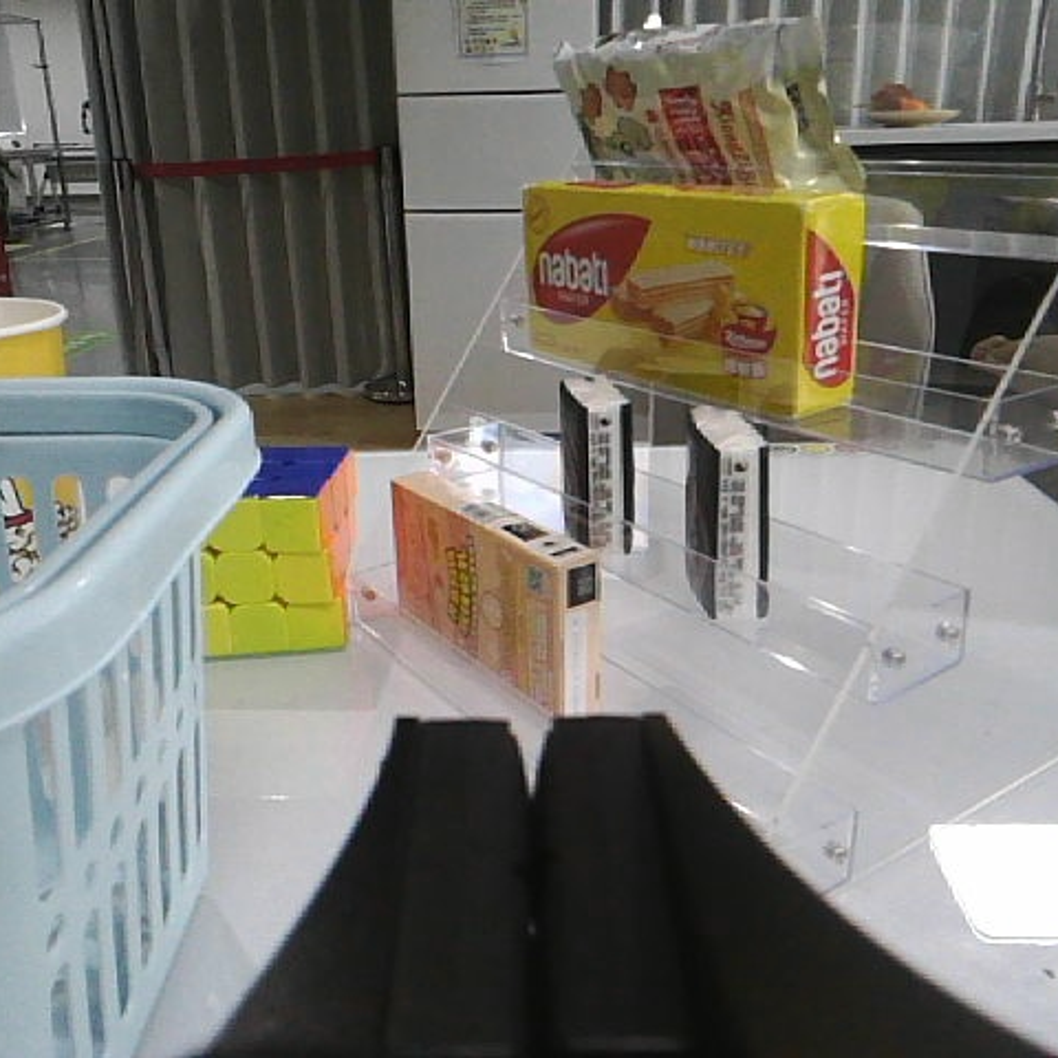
1. Find the true width of the orange box @ (702, 292). Round it. Answer in a sentence.
Side to side, the width of the orange box @ (702, 292) is about 9 centimeters.
2. Give me the depth of the orange box @ (702, 292). Round it. Answer in a sentence.
The distance from the camera to the orange box @ (702, 292) comes out to 48 centimeters.
3. Report the depth value at the cube puzzle @ (276, 560). Round it. Answer in a sentence.
Seen from the camera, the cube puzzle @ (276, 560) lies at a depth of 56 centimeters.
4. Work out how far the orange box @ (702, 292) is from the cube puzzle @ (276, 560). Round it. Answer in a sentence.
The cube puzzle @ (276, 560) lies at a distance from the orange box @ (702, 292) of about 25 centimeters.
